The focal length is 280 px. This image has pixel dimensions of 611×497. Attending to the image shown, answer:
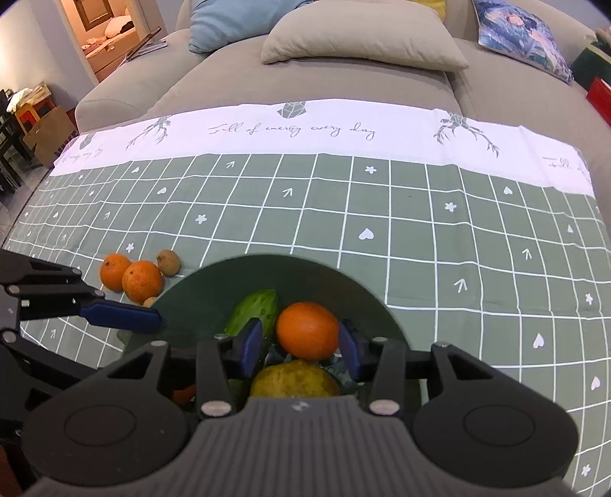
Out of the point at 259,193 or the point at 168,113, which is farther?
the point at 168,113

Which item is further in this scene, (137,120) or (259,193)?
(137,120)

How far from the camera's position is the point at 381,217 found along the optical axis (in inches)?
11.65

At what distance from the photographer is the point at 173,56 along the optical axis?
2.262 feet

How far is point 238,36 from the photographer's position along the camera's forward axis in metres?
0.714

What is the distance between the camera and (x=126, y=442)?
3.9 centimetres

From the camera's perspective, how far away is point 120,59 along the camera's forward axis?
7.197 feet

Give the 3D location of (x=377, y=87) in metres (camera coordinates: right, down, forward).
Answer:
(0.139, -0.314, 0.449)

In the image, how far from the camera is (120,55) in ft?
7.103

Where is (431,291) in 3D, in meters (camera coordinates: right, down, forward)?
(0.119, 0.031, 0.244)

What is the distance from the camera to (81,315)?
5.20 inches

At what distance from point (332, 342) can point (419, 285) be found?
11.4 cm

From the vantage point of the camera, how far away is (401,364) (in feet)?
0.261

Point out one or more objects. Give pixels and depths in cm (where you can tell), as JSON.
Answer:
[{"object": "dark green bowl", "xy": [267, 269], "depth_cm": 20.0}, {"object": "green checked tablecloth", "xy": [458, 249], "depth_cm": 26.3}, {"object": "brown longan", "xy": [168, 262], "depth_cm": 27.9}, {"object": "cucumber", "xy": [253, 310], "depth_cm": 20.0}, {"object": "yellow-green pear", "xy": [296, 380], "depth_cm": 17.2}, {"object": "small brown fruit", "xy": [149, 301]}]

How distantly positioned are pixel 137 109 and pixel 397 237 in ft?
2.363

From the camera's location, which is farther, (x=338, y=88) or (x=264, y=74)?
(x=264, y=74)

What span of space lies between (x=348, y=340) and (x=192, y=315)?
138 millimetres

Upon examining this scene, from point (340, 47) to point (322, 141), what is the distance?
0.951 ft
